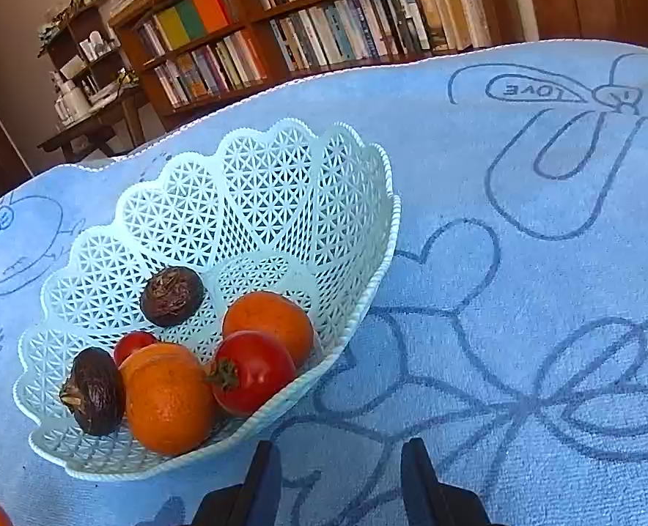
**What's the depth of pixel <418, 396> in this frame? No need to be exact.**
0.17 m

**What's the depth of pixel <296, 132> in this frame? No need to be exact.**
0.26 m

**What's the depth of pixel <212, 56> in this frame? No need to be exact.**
1.68 m

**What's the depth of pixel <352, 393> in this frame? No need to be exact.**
0.18 m

